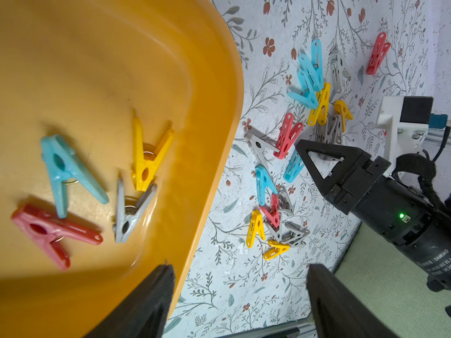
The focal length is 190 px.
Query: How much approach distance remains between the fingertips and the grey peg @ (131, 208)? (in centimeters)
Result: 7.0 cm
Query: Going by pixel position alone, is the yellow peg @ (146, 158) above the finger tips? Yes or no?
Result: Yes
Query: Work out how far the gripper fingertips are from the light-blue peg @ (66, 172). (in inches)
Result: 5.3 in
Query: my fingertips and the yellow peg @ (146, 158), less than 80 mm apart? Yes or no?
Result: No
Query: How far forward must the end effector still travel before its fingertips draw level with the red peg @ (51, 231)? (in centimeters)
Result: 3.8 cm
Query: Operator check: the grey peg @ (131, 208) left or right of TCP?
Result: Left
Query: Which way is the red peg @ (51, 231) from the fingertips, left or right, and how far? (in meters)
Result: 0.137 m to the left
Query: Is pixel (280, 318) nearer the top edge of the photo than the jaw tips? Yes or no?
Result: No
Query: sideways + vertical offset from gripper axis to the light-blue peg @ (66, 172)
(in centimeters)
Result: 12.0 cm to the left, 2.8 cm up
